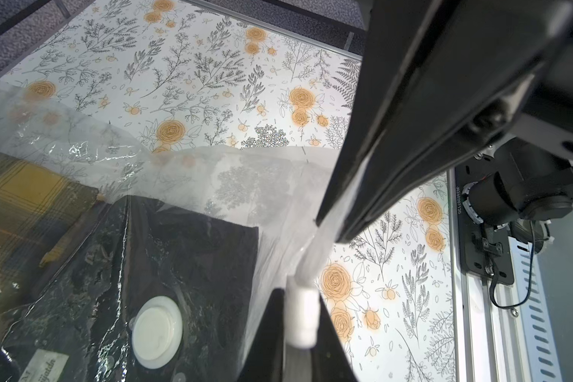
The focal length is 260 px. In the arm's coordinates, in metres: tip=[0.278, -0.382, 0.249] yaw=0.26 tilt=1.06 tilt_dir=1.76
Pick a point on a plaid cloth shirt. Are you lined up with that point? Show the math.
Plaid cloth shirt: pixel (2, 207)
Spot straight below the gripper: (291, 299)
Error right in the image ≈ -0.265 m
Error up in the image ≈ 0.087 m
Image right, in the arm's axes = (cos(yaw), sin(yaw)) = (cos(0.26), sin(0.26)) = (0.966, 0.257)
Image up, in the arm's axes = (-sin(yaw), cos(yaw)) = (-0.257, 0.966)
Move = error right * image right + error up * image up = -0.265 * (0.966, 0.257) + 0.087 * (-0.257, 0.966) = (-0.278, 0.016) m
New position = tip + move = (0.278, -0.382) + (-0.278, 0.016) = (0.000, -0.366) m
Distance to move = sqrt((-0.278)^2 + 0.016^2) = 0.278 m
Lined up (within 0.02 m)? 0.278 >= 0.02, so no
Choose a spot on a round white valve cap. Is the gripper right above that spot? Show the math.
Round white valve cap: pixel (159, 323)
Spot straight below the gripper: (291, 299)
Error right in the image ≈ -0.100 m
Error up in the image ≈ -0.002 m
Image right, in the arm's axes = (cos(yaw), sin(yaw)) = (cos(0.26), sin(0.26)) = (0.966, 0.257)
Image up, in the arm's axes = (-sin(yaw), cos(yaw)) = (-0.257, 0.966)
Move = error right * image right + error up * image up = -0.100 * (0.966, 0.257) + (-0.002) * (-0.257, 0.966) = (-0.096, -0.028) m
New position = tip + move = (0.278, -0.382) + (-0.096, -0.028) = (0.182, -0.410) m
Distance to move = sqrt((-0.096)^2 + (-0.028)^2) = 0.100 m
Lined up (within 0.02 m)? 0.100 >= 0.02, so no
